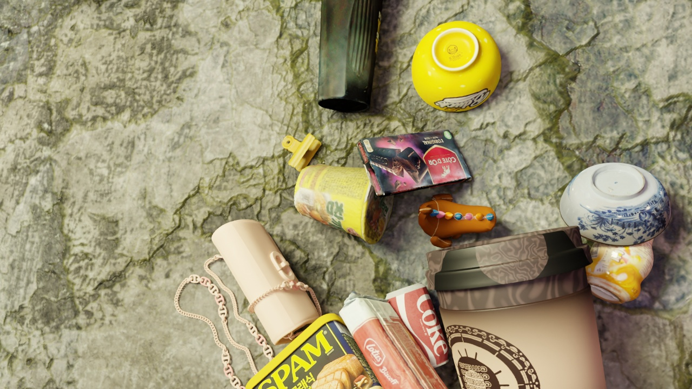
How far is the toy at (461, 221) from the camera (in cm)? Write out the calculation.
Endpoints: (418, 220), (496, 220)
True span: about 9.3 cm
Apparent span = 496 - 418 = 78 px
Focal length: about 500 px
Distance = focal length * true span / apparent span = 500 * 9.3 / 78 = 59.6 cm
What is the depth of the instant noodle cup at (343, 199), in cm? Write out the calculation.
Endpoints: (297, 176), (390, 216)
True span: about 12.8 cm
Apparent span = sqrt((390 - 297)^2 + (216 - 176)^2) = 101 px
Distance = focal length * true span / apparent span = 500 * 12.8 / 101 = 63.4 cm
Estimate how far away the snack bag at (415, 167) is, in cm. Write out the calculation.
Endpoints: (366, 170), (461, 152)
True span: about 11.9 cm
Apparent span = sqrt((461 - 366)^2 + (170 - 152)^2) = 97 px
Distance = focal length * true span / apparent span = 500 * 11.9 / 97 = 61.3 cm
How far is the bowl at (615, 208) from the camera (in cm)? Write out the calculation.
Endpoints: (559, 204), (670, 204)
True span: about 12.4 cm
Apparent span = 670 - 559 = 111 px
Distance = focal length * true span / apparent span = 500 * 12.4 / 111 = 55.9 cm
